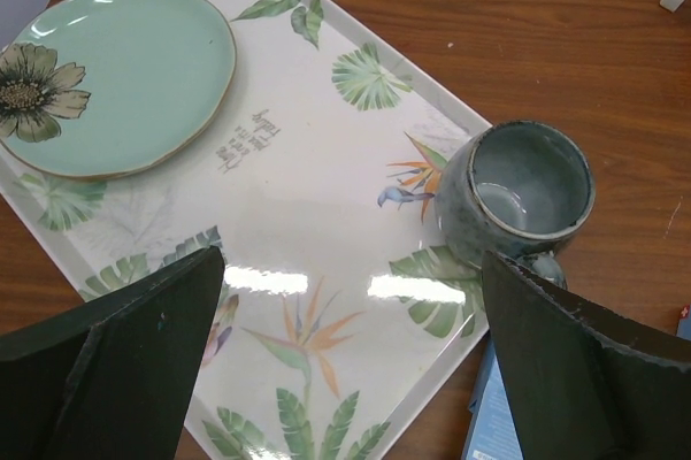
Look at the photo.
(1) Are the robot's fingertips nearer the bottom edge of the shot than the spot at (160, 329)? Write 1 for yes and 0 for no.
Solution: 0
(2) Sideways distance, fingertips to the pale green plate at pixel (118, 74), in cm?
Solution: 21.0 centimetres to the left
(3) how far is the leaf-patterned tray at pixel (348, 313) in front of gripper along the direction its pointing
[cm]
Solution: 6.5 centimetres
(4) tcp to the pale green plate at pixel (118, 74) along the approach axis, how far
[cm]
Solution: 24.8 centimetres
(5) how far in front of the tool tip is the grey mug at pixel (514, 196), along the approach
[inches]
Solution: 5.7 inches
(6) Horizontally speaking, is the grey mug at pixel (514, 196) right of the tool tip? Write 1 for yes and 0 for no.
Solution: 1
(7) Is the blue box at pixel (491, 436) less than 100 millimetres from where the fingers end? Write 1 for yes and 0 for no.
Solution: 0
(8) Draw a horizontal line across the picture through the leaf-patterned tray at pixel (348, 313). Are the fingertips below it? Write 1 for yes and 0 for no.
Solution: 0
